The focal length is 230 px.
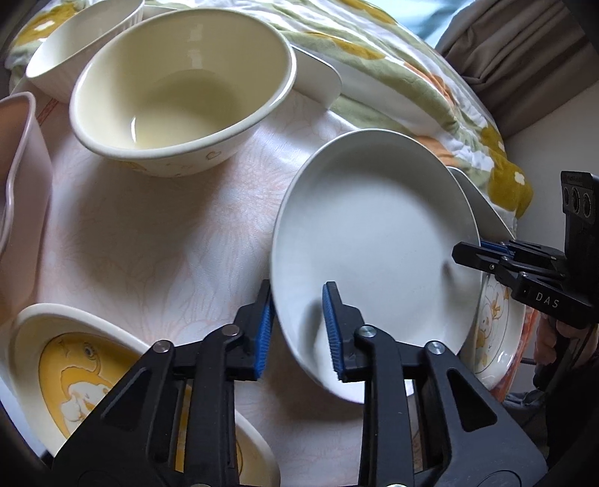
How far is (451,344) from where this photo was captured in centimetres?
13.3

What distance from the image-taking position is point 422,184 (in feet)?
0.536

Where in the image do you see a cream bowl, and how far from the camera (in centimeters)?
(180, 90), 12.3 centimeters

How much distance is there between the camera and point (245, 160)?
0.139 m

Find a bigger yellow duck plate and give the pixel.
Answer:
(75,371)

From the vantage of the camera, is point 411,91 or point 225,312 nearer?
point 225,312

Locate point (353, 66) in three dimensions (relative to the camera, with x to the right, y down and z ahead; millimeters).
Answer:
(114, -350, 393)

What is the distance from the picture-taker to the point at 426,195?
166 millimetres

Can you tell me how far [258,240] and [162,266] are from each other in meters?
0.059

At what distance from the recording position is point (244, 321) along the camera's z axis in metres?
0.083

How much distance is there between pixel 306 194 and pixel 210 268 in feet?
0.220

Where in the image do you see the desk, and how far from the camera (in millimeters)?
(150, 232), 115 millimeters

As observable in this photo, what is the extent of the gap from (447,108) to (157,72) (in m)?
0.656

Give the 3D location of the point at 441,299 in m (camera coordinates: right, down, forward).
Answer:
(0.114, 0.055, 0.154)

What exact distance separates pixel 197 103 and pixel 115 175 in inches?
2.85

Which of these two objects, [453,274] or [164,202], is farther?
[453,274]

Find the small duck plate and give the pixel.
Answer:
(494, 326)

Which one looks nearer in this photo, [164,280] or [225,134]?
[225,134]

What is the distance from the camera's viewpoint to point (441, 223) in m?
0.169

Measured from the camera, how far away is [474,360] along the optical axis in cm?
17.9

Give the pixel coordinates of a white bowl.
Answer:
[75,49]

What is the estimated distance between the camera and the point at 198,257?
12.0cm

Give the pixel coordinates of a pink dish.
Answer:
(19,169)
